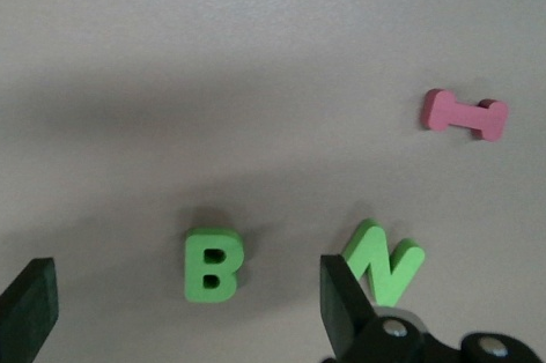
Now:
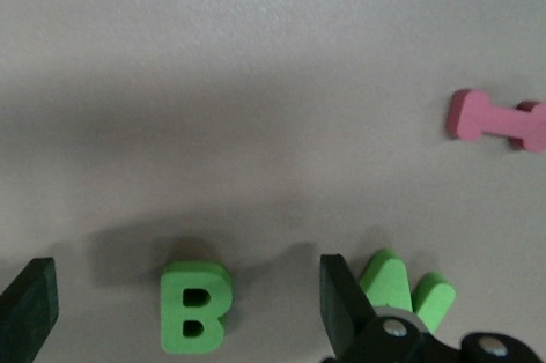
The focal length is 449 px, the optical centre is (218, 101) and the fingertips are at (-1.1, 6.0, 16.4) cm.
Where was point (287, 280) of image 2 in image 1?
[289, 244]
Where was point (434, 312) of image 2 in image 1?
[407, 271]
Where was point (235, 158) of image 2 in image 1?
[246, 143]
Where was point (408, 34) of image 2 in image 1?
[391, 43]
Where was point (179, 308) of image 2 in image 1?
[200, 265]
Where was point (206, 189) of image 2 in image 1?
[222, 167]
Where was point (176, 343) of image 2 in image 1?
[197, 294]
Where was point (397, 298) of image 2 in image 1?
[377, 259]
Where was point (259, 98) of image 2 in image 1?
[267, 94]
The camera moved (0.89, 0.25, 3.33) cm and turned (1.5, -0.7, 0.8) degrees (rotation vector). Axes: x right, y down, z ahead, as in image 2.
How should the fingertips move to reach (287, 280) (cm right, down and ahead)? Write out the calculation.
Same point in image 1: (289, 244)
Lens distortion: small
Corrected for the turn = (289, 244) rotated by (-1.5, 0.7, -0.8) degrees = (297, 256)
Shift in y = 256 − 280 = -24 px
Pixels from centre = 256 − 101 = 155 px
Depth = (focal length × move down − pixels from centre × move ahead) / shift = (449 × 0.25 − 155 × 3.33) / (-24) = (112.25 − 516.15) / (-24) = -403.9 / (-24) = 16.8 cm
Right of the camera = (x − centre x) × depth / focal length = (287 − 218) × 16.8 / 449 = 2.6 cm
Down from the camera = (y − centre y) × depth / focal length = (280 − 101) × 16.8 / 449 = 6.7 cm
From the fingertips = (right, down, depth) − fingertips = (2.6, 6.7, 16.8) − (-1.1, 6.0, 16.4) = (3.7, 0.7, 0.4) cm
Would closing now pinch that exact spot? maybe
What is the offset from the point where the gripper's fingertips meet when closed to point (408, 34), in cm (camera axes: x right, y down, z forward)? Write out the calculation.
Same point in image 1: (391, 43)
Lens distortion: small
Corrected for the turn = (391, 43) rotated by (-1.5, 0.7, -0.8) degrees = (396, 52)
Shift in y = 52 − 34 = 18 px
Pixels from centre = 52 − 101 = -49 px
Depth = (focal length × move down − pixels from centre × move ahead) / shift = (449 × 0.25 − (-49) × 3.33) / 18 = (112.25 − (-163.17)) / 18 = 275.42 / 18 = 15.3 cm
Right of the camera = (x − centre x) × depth / focal length = (408 − 218) × 15.3 / 449 = 6.5 cm
Down from the camera = (y − centre y) × depth / focal length = (34 − 101) × 15.3 / 449 = -2.3 cm
From the fingertips = (right, down, depth) − fingertips = (6.5, -2.3, 15.3) − (-1.1, 6.0, 16.4) = (7.6, -8.3, -1.1) cm
Would closing now pinch that exact spot? no
